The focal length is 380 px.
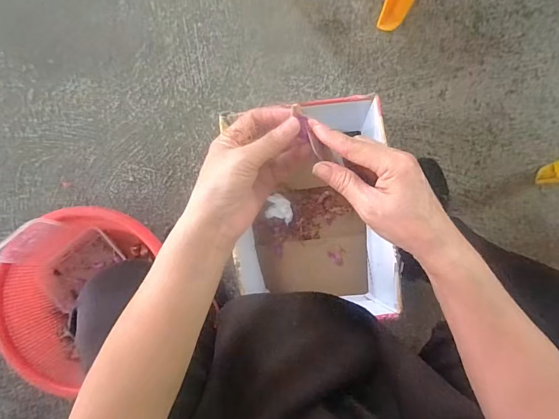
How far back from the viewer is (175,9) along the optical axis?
2.693 feet

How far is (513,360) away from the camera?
0.302m

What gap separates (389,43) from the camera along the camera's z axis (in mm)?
821

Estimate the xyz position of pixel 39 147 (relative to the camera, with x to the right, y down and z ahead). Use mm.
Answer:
(-519, -133, 821)

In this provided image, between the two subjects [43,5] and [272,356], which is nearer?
[272,356]

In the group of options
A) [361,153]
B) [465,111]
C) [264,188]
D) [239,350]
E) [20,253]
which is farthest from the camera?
[465,111]

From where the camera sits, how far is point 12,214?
0.818m

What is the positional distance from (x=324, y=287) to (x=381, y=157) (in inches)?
20.84

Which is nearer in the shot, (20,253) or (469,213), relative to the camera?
(20,253)

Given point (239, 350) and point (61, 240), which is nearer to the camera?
point (239, 350)

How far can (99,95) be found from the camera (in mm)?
818

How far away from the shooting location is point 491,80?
81.0 centimetres

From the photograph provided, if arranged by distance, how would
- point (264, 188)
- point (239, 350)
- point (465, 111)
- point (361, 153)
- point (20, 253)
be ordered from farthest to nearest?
point (465, 111) > point (20, 253) > point (239, 350) > point (264, 188) > point (361, 153)

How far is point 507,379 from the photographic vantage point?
305 millimetres

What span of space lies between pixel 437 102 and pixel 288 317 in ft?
1.966

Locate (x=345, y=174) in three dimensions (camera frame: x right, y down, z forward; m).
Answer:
(0.055, -0.029, 0.316)

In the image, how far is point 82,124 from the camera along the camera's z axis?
82.0 cm

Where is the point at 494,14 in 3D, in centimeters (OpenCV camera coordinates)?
(46.1, -41.8, 81.2)

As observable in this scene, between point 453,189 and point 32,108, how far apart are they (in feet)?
3.051

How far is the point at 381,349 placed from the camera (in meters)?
0.440

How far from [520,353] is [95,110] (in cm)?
85.0

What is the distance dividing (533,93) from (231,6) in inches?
26.65

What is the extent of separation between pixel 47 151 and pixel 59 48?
0.222 m
